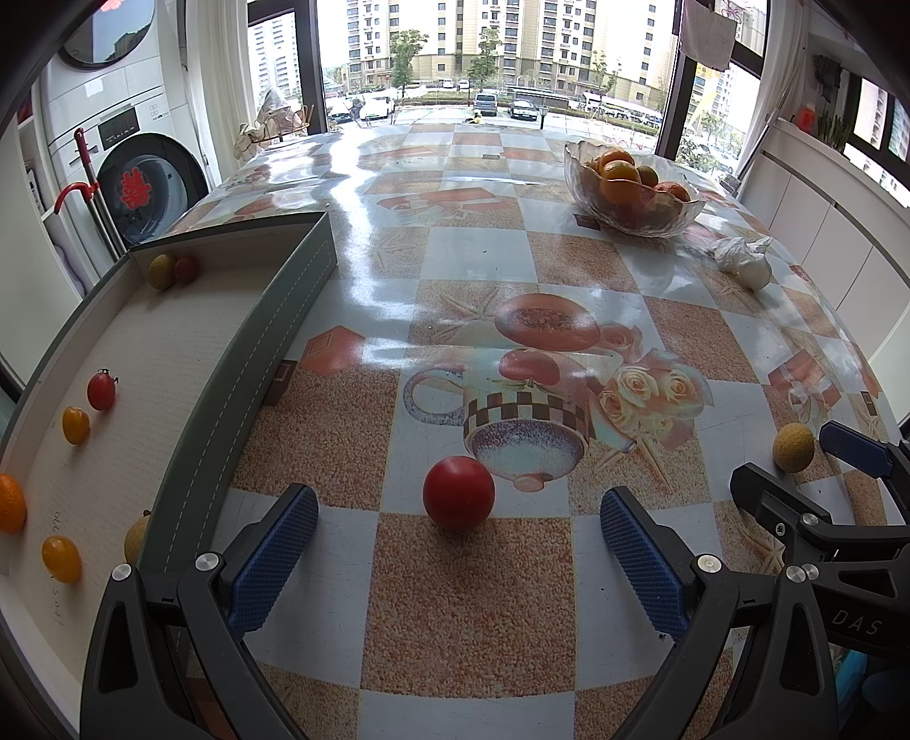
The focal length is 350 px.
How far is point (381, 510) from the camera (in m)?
0.112
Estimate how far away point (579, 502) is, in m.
0.114
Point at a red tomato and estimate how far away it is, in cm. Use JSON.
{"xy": [459, 494], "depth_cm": 9.6}
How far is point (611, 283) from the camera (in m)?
0.190
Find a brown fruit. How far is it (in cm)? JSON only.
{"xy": [649, 178], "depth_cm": 24.3}
